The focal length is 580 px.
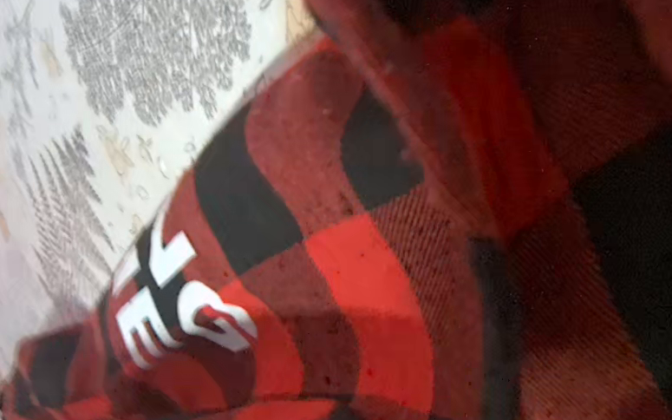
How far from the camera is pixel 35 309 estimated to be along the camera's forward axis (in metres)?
0.43

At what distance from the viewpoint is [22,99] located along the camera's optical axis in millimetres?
327

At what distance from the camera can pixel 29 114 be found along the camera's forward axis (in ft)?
1.07

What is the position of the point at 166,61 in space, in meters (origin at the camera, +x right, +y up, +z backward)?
(-0.053, 0.045, -0.207)

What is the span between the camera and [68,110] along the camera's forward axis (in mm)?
285

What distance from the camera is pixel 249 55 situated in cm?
17.1

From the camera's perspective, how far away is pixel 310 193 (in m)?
0.12

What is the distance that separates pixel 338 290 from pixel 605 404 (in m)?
0.06

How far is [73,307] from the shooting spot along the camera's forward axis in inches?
14.30

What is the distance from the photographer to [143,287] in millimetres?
211

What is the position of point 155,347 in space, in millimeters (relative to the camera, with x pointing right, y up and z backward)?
(-61, -46, -219)

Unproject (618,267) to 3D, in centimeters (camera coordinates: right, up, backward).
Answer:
(4.4, -0.8, -8.4)

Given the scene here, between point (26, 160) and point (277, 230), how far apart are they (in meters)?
0.26

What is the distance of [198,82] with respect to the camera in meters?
0.20
